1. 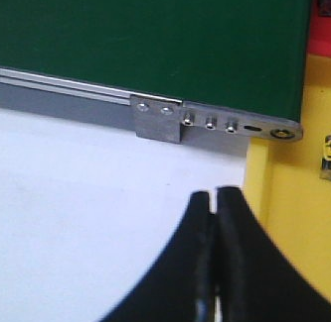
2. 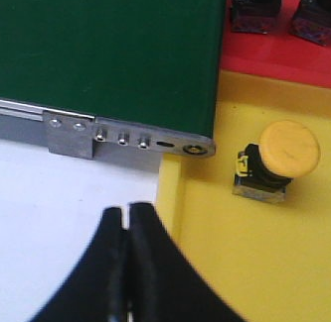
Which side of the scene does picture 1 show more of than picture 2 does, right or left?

Left.

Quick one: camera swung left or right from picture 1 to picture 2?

Right.

